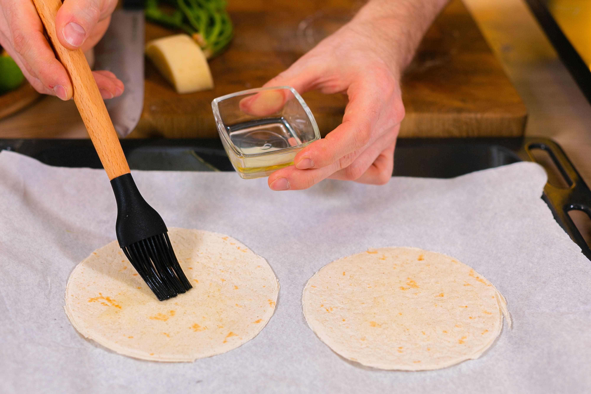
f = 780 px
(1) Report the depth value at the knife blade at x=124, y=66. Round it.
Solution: around 0.73 meters
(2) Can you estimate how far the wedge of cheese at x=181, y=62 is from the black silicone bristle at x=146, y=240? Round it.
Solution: around 0.24 meters
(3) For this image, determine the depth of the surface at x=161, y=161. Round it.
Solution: around 0.66 meters
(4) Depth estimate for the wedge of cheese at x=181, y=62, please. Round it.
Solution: around 0.71 meters
